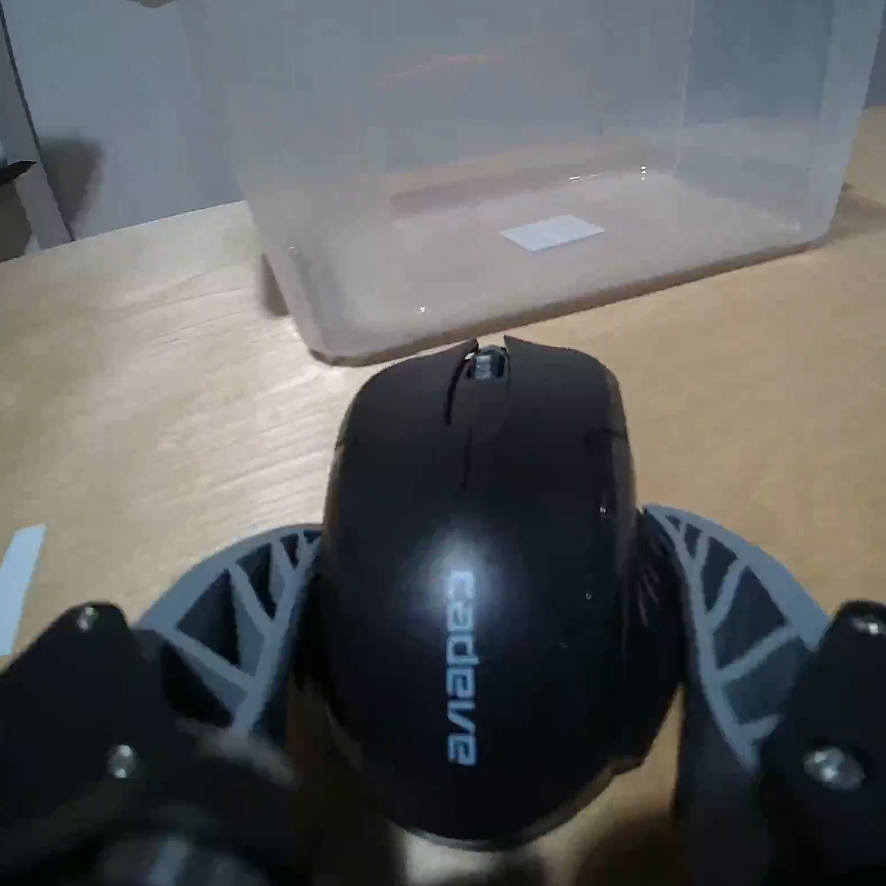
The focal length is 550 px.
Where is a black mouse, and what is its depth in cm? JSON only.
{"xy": [496, 605], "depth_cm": 7.8}
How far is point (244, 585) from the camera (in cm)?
8.8
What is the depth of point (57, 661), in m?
0.062
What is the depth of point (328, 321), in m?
0.181
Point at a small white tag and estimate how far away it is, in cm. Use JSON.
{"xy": [562, 229], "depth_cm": 19.1}
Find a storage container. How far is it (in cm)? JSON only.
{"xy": [521, 61], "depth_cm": 15.3}
